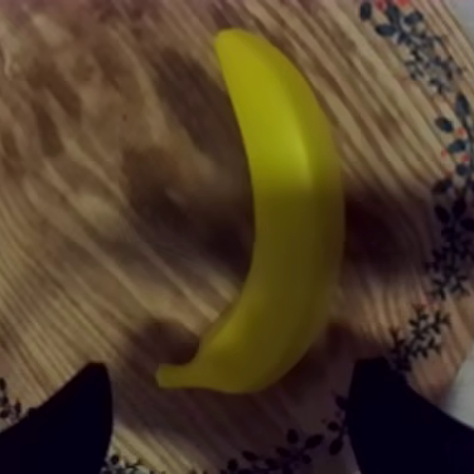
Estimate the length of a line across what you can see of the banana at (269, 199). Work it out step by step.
Actual size ~ 14.0 cm
Edges: (235, 392), (293, 64)
Apparent size = sqrt((293 - 235)**2 + (392 - 64)**2) = 333 px
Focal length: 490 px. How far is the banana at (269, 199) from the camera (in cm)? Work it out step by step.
Depth = focal length * actual size / apparent size = 490 * 14.0 / 333 = 20.6 cm
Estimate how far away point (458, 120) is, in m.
0.175
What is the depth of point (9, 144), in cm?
23.5
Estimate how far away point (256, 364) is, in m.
0.197
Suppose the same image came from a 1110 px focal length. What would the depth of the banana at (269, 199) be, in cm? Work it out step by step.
Depth = focal length * actual size / apparent size = 1110 * 14.0 / 333 = 46.7 cm
